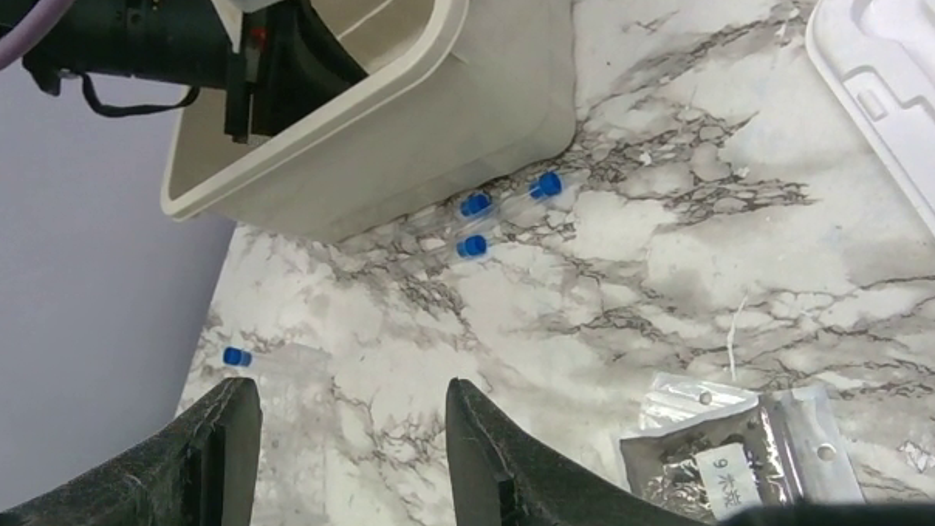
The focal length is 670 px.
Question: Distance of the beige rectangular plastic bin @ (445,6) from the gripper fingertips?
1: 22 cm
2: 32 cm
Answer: 1

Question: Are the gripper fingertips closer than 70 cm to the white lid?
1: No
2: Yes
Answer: 2

